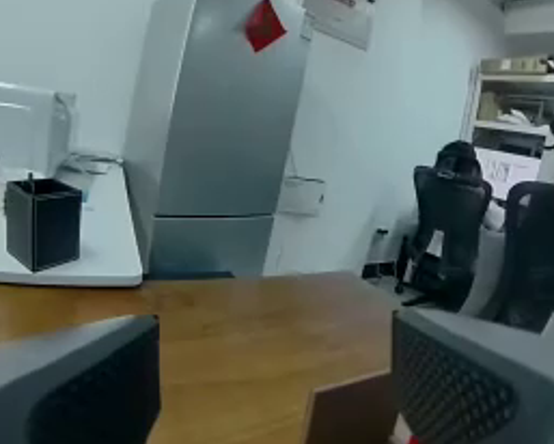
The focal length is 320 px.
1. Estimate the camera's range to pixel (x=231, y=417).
~0.34 m
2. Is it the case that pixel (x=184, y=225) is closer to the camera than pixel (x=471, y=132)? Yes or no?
yes
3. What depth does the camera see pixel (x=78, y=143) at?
~1.29 m
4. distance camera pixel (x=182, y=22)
~0.87 m
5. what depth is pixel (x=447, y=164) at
~1.71 m
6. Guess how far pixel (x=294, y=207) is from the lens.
~1.70 m
